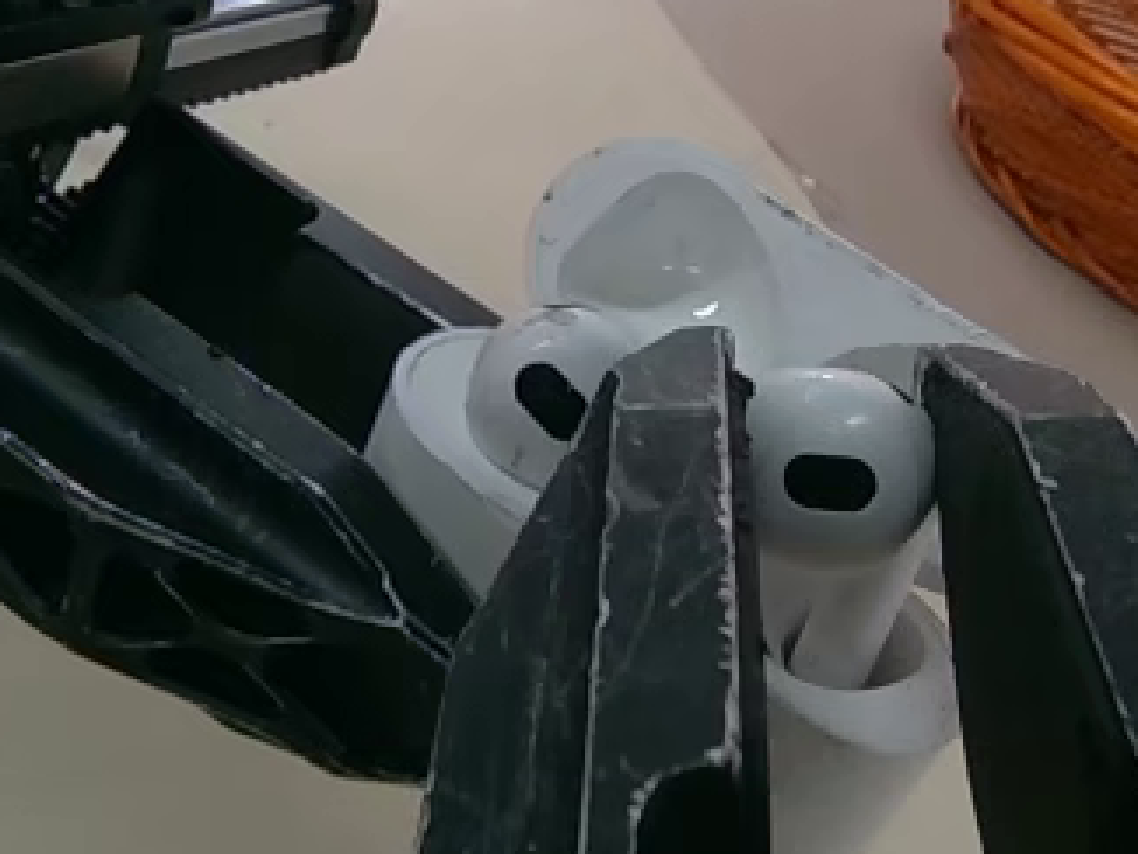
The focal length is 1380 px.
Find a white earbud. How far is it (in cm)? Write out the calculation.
Position in the image: (540, 372)
Endpoints: (488, 455), (584, 309)
Apparent size = √((584 - 488)² + (455 - 309)²) = 175 px
Real size ≈ 1.3 cm
Depth = focal length × real size / apparent size = 1380 × 1.3 / 175 = 10.3 cm
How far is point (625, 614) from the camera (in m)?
0.066
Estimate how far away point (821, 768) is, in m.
0.097
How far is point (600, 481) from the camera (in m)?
0.078
